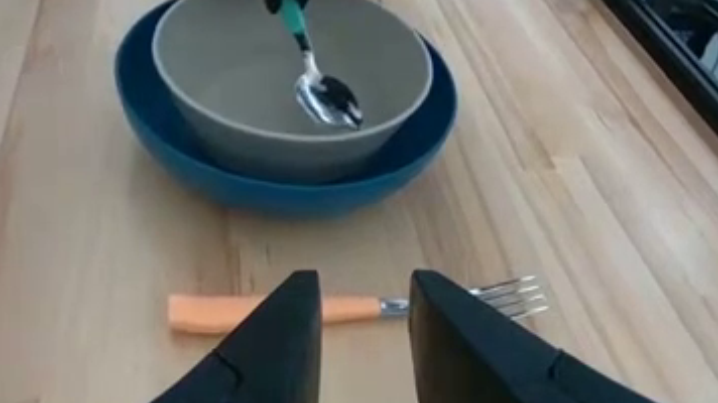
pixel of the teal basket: can't see any teal basket
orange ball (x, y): no orange ball in this image
the spot at column 136, row 73 camera distance (m): 0.394
teal-handled spoon in view: yes
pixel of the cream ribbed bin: not in frame
